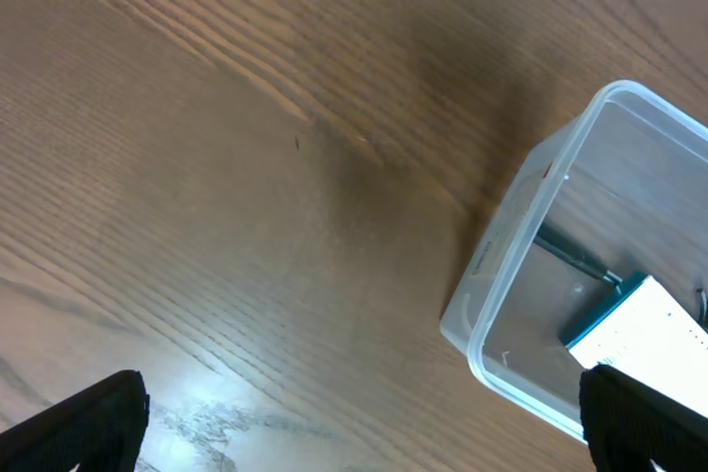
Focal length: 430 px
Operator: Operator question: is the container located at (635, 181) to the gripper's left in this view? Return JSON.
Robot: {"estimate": false}
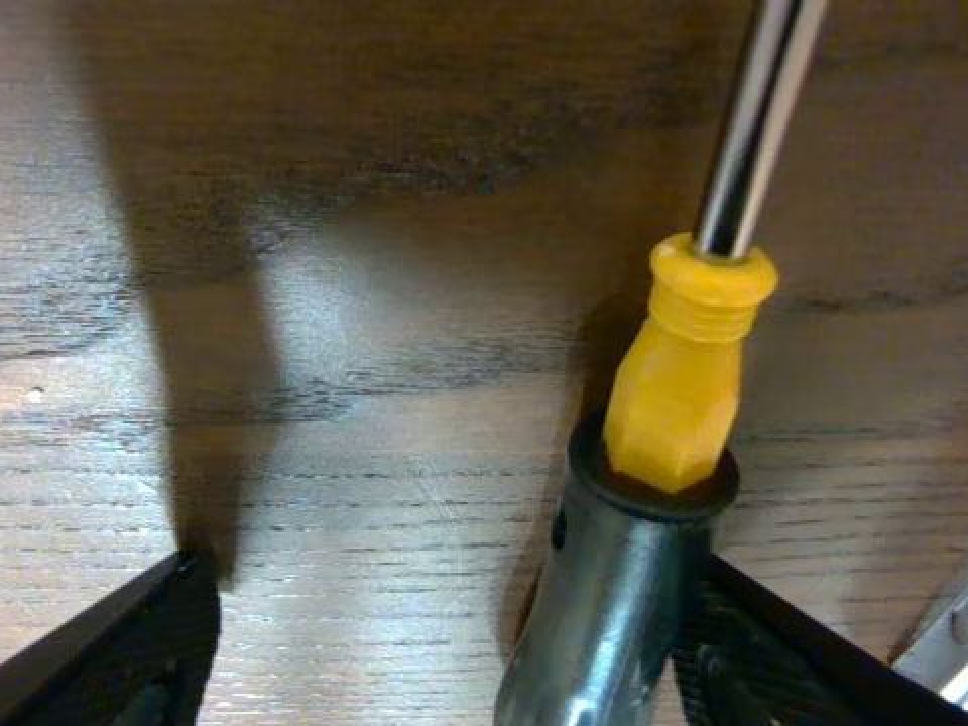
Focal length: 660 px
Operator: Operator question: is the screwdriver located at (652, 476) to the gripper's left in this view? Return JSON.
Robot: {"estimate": false}
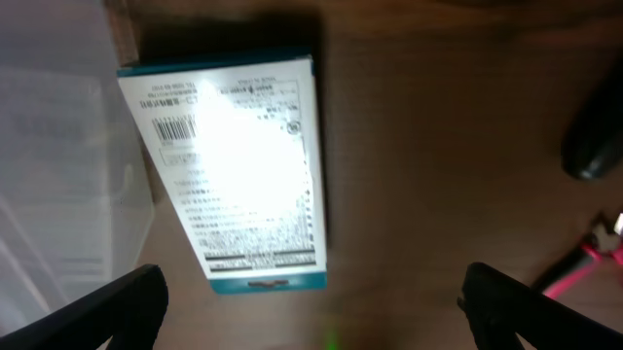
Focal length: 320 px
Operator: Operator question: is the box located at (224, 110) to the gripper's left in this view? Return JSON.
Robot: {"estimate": true}
